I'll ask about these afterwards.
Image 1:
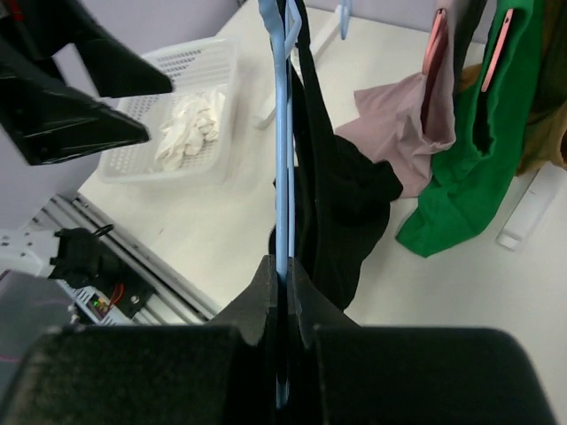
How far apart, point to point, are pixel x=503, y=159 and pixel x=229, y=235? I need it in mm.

Roughly 474 millimeters in a straight line.

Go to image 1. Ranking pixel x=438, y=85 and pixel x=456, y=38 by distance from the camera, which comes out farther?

That's pixel x=438, y=85.

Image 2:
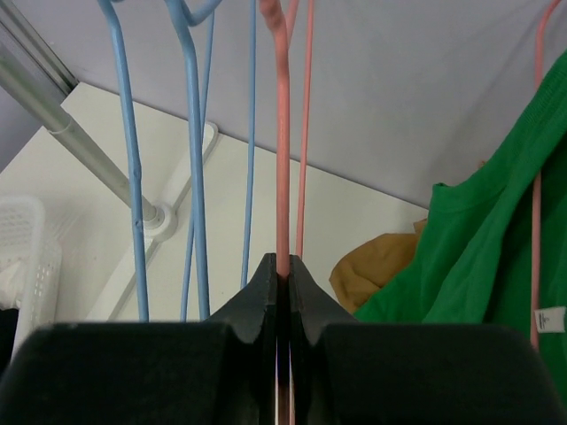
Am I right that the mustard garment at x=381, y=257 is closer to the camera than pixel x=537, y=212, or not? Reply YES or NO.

NO

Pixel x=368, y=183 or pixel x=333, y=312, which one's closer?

Should be pixel x=333, y=312.

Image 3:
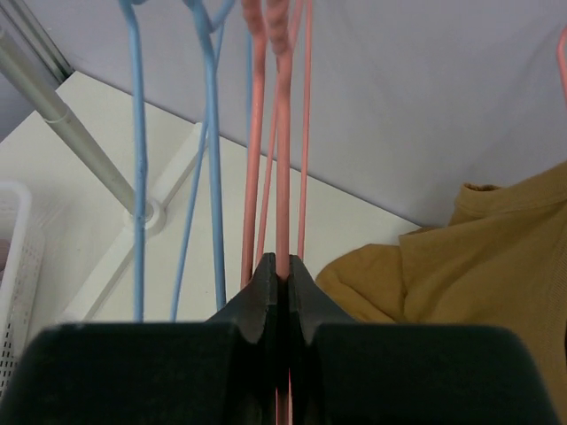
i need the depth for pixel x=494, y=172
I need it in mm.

The depth is 382 millimeters.

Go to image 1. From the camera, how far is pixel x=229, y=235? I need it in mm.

Estimated at 652 millimeters.

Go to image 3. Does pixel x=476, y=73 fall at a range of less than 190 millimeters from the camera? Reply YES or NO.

NO

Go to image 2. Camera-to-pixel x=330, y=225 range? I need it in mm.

I'd say 528 millimeters.

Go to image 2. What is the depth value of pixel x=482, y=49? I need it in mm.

Somewhere near 280 millimeters.

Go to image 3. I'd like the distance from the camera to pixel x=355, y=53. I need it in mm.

Estimated at 335 millimeters.

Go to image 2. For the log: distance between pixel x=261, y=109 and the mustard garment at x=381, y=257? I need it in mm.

Around 272 millimeters.

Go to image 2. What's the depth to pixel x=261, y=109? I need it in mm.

Around 492 millimeters.

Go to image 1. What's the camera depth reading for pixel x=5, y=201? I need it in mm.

Roughly 753 millimeters.

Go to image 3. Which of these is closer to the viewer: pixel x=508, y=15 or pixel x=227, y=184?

Pixel x=508, y=15 is nearer the lens.

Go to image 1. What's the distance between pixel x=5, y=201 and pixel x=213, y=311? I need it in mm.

551 millimeters or so.

